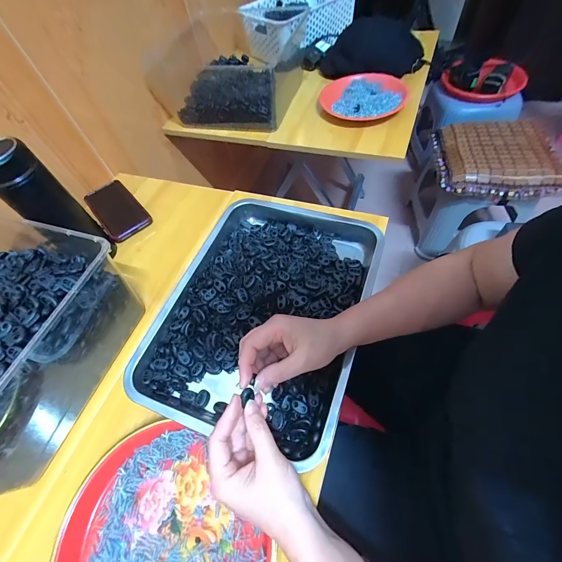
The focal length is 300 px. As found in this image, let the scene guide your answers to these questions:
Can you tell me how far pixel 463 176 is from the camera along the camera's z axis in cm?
97.7

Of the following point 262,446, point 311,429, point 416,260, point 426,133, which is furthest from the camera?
point 426,133

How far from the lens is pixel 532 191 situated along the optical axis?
3.294ft

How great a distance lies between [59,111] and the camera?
608mm

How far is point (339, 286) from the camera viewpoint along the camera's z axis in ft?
1.40

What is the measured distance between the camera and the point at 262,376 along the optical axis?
0.960 feet

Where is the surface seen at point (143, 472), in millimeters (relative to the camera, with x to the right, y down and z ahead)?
(-161, 225, 346)

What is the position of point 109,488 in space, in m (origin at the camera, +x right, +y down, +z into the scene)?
(-0.199, 0.240, 0.342)

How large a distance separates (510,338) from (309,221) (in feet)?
1.08

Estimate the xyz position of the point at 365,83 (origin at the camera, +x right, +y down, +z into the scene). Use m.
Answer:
(0.277, -0.647, 0.968)

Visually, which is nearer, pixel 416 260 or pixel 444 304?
pixel 444 304

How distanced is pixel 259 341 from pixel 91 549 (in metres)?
0.29

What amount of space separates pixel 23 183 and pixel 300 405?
48.7 centimetres

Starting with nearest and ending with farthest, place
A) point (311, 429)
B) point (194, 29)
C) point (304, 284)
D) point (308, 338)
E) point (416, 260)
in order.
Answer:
1. point (308, 338)
2. point (311, 429)
3. point (304, 284)
4. point (194, 29)
5. point (416, 260)

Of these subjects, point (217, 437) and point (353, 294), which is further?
point (353, 294)

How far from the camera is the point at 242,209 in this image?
0.54 meters

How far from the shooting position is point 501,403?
0.30 metres

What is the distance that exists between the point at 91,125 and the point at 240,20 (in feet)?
2.75

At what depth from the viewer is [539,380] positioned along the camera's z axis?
0.941ft

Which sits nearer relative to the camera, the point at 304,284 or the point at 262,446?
the point at 262,446

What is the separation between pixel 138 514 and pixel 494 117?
225.5cm

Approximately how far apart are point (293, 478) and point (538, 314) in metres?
0.28

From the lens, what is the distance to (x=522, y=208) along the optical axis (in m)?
1.07
